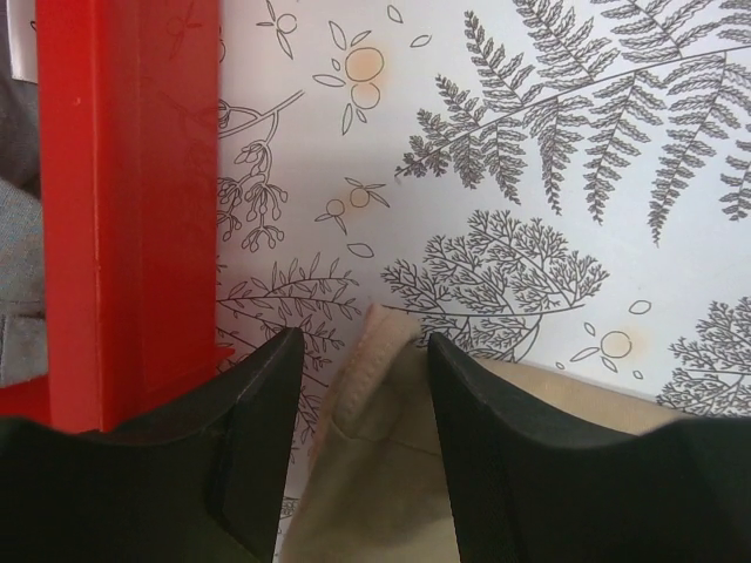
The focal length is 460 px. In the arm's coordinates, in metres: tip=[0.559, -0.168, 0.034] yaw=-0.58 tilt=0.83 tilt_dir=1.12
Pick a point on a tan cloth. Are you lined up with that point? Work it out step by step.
Tan cloth: at (373, 503)
Spot straight below the gripper: (362, 341)
Gap right in the picture ≈ 0.004 m
Gap up in the picture ≈ -0.056 m
Picture right, in the arm's axes = (cos(yaw), sin(yaw)) = (cos(-0.58), sin(-0.58)) = (0.836, -0.548)
Picture up, in the arm's axes = (-sin(yaw), cos(yaw)) = (0.548, 0.836)
Move = gap right × picture right + gap up × picture up = 0.004 × (0.836, -0.548) + (-0.056) × (0.548, 0.836) = (-0.027, -0.049) m
Goal = tip + move = (0.559, -0.168) + (-0.027, -0.049) = (0.532, -0.217) m
Distance to move = √((-0.027)² + (-0.049)²) = 0.056 m
Lined up (within 0.02 m)? 0.056 ≥ 0.02, so no
